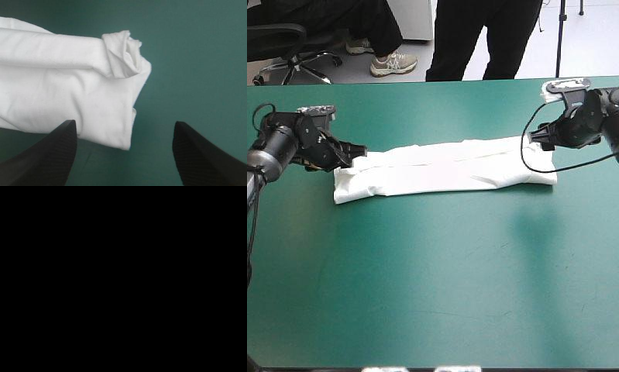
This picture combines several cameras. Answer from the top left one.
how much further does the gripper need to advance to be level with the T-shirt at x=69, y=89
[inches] Looks like 4.0 inches.
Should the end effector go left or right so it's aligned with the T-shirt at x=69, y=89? I'm going with left.
